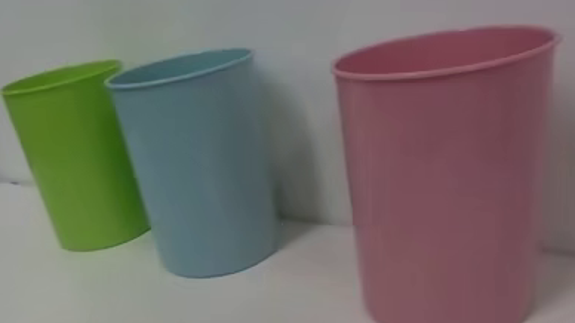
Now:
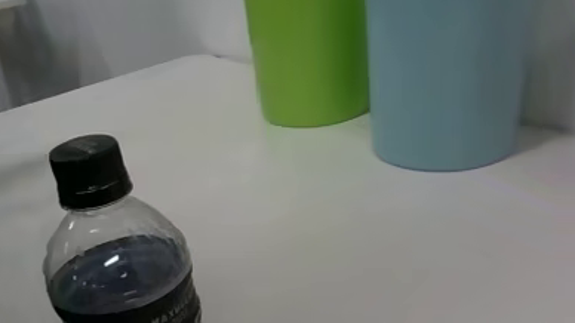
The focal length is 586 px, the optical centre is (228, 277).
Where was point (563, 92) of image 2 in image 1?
[307, 192]
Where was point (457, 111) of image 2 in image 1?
[220, 225]
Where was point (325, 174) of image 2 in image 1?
[119, 295]
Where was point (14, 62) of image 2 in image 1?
out of view
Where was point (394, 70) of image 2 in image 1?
[160, 197]
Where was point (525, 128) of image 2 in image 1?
[286, 223]
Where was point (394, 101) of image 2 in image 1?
[167, 223]
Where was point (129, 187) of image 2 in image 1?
out of view
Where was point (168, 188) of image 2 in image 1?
out of view
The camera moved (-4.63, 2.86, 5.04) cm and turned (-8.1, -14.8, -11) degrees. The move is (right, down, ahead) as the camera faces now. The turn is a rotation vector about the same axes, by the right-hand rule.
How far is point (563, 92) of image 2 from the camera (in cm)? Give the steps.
Match in image 1: (307, 192)
Lens distortion: too large to triangulate
Depth by eye ≈ 60.8 cm
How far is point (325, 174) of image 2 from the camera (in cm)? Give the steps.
Match in image 1: (119, 295)
Lens distortion: small
Without the rotation = (119, 295) rotated by (8.1, 14.8, 11) degrees = (277, 206)
Shift in x = 277 - 325 = -48 px
Pixels from centre = 277 - 228 = 49 px
Depth = (focal length · move right - pixels from centre · move ahead) / shift = (586 · (-4.63) - 49 · 5.04) / (-48) = (-2713.18 - 246.96) / (-48) = -2960.14 / (-48) = 61.7 cm
